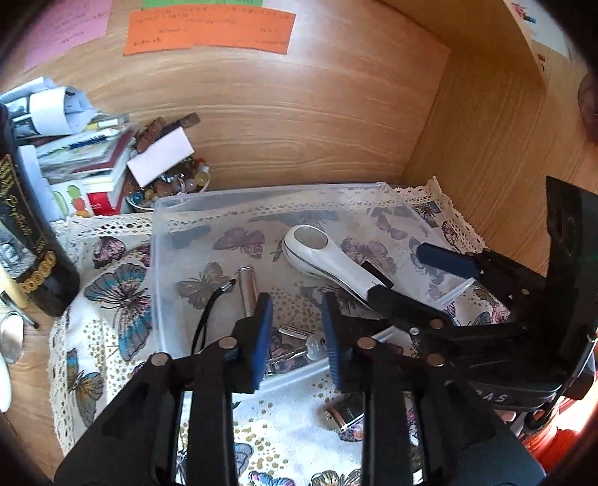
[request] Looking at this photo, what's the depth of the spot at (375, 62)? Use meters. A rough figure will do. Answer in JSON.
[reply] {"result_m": 0.26}
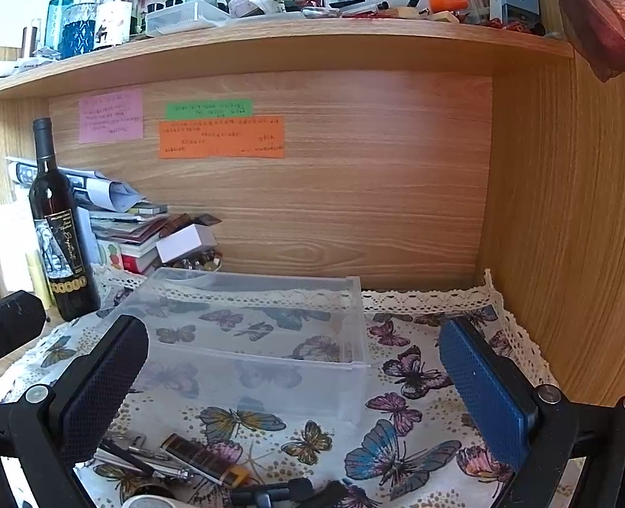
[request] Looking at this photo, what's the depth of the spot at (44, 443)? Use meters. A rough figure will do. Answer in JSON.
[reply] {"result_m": 0.04}
